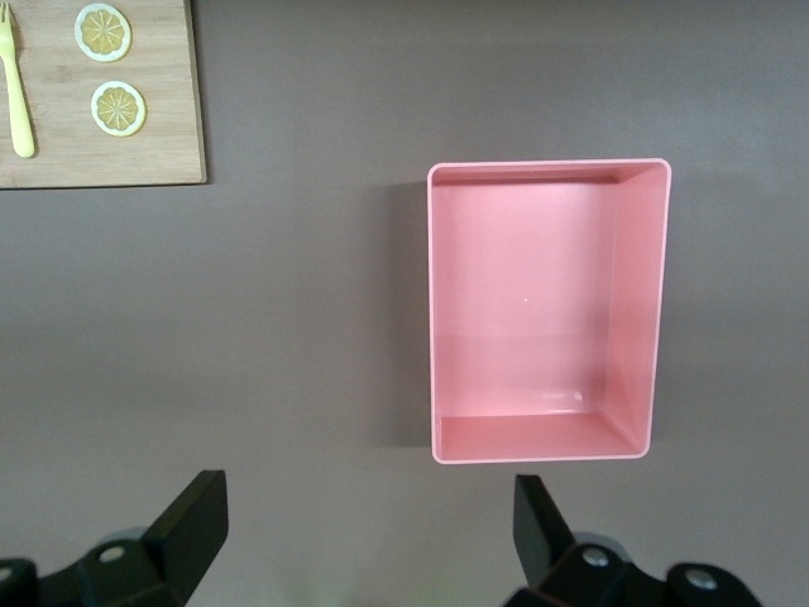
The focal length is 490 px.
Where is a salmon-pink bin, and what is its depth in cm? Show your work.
Location: (641, 318)
Opposite edges: (430, 313), (660, 310)
Apparent size = sqrt((660 - 430)**2 + (313 - 310)**2) = 230 px
True size ~ 25.6 cm
Distance from the camera = focal length * true size / apparent size = 490 * 25.6 / 230 = 54.5 cm
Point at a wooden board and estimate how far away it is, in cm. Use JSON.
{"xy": [127, 158], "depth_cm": 55.7}
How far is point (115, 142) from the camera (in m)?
0.55
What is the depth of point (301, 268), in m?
0.59
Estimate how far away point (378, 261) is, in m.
0.59
